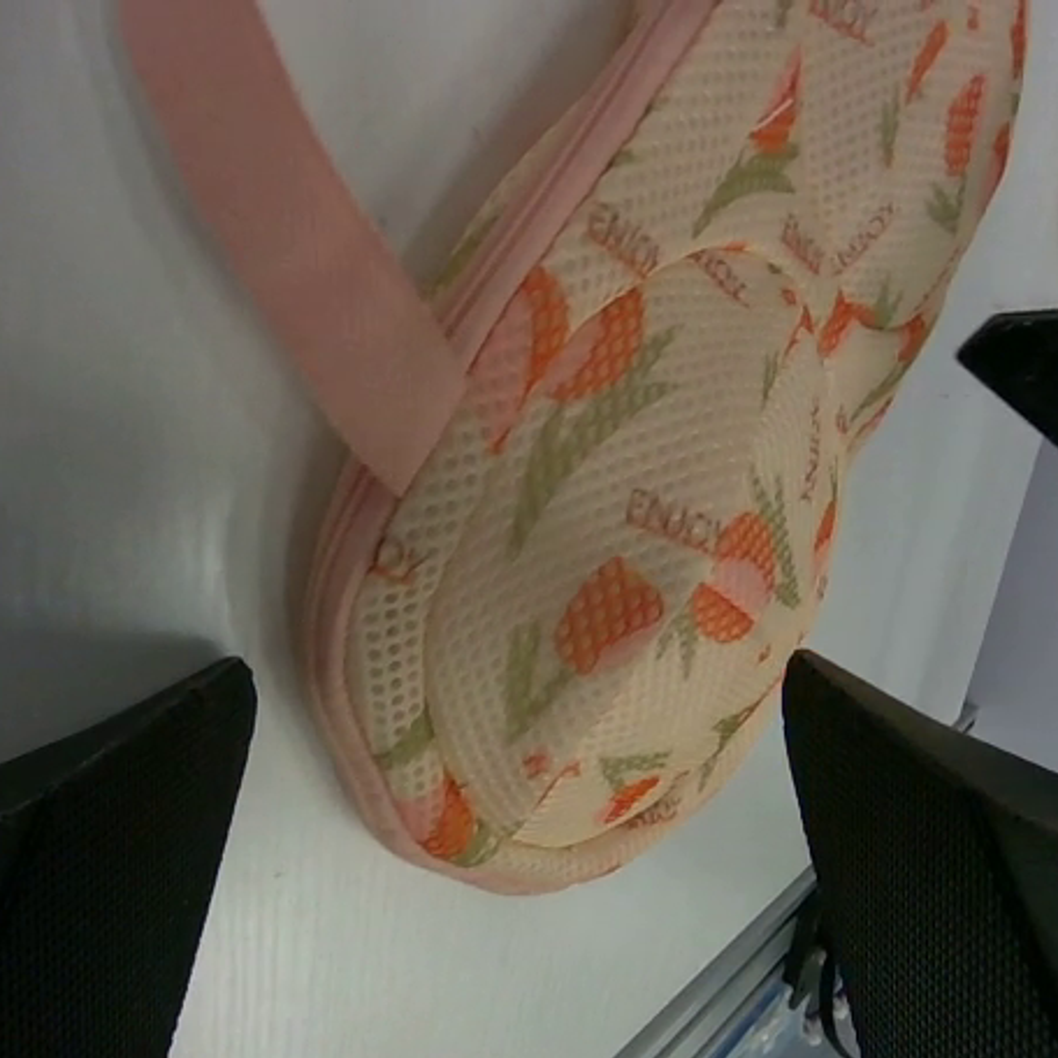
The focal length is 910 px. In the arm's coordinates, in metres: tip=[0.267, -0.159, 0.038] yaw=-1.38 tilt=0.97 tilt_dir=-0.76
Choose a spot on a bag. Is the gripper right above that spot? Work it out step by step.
Bag: at (578, 544)
Where the gripper would land: (455, 653)
Gap right in the image ≈ 0.020 m
Gap up in the image ≈ 0.016 m
Image right, in the arm's axes = (cos(yaw), sin(yaw)) = (cos(-1.38), sin(-1.38)) = (0.190, -0.982)
Image up, in the arm's axes = (-sin(yaw), cos(yaw)) = (0.982, 0.190)
Move = gap right × image right + gap up × image up = 0.020 × (0.190, -0.982) + 0.016 × (0.982, 0.190) = (0.020, -0.017) m
Target = tip + move = (0.267, -0.159) + (0.020, -0.017) = (0.287, -0.176) m
Length of the move = √(0.020² + (-0.017)²) = 0.026 m
Lined up (within 0.02 m)? 0.026 ≥ 0.02, so no
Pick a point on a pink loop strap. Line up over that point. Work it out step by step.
Pink loop strap: at (335, 295)
Where the gripper would land: (455, 653)
Gap right in the image ≈ -0.021 m
Gap up in the image ≈ 0.061 m
Image right, in the arm's axes = (cos(yaw), sin(yaw)) = (cos(-1.38), sin(-1.38)) = (0.190, -0.982)
Image up, in the arm's axes = (-sin(yaw), cos(yaw)) = (0.982, 0.190)
Move = gap right × image right + gap up × image up = -0.021 × (0.190, -0.982) + 0.061 × (0.982, 0.190) = (0.056, 0.032) m
Target = tip + move = (0.267, -0.159) + (0.056, 0.032) = (0.323, -0.127) m
Length of the move = √(0.056² + 0.032²) = 0.064 m
Lined up before moving (within 0.02 m)? 0.064 ≥ 0.02, so no
